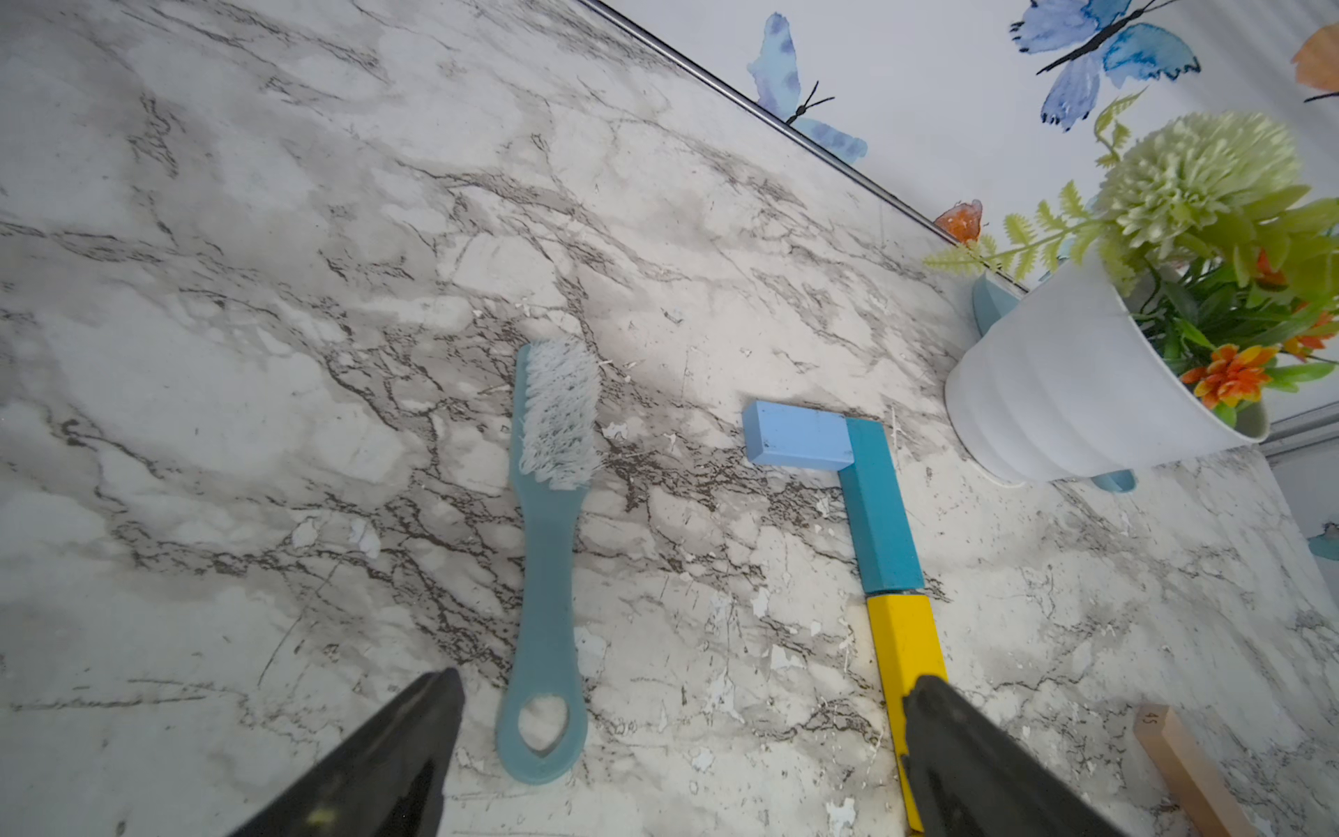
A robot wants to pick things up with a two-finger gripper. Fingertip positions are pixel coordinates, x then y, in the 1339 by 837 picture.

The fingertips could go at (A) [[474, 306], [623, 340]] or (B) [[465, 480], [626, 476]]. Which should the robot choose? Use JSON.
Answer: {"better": "B", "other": "misses"}

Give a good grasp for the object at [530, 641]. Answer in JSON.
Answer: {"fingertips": [[481, 445], [615, 467]]}

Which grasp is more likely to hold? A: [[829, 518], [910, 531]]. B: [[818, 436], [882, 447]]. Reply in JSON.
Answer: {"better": "A", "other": "finger_hits_object"}

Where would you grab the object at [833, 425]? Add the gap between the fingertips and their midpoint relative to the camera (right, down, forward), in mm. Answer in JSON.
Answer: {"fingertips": [[820, 534], [911, 503]], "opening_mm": 75, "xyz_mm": [108, 48, 264]}

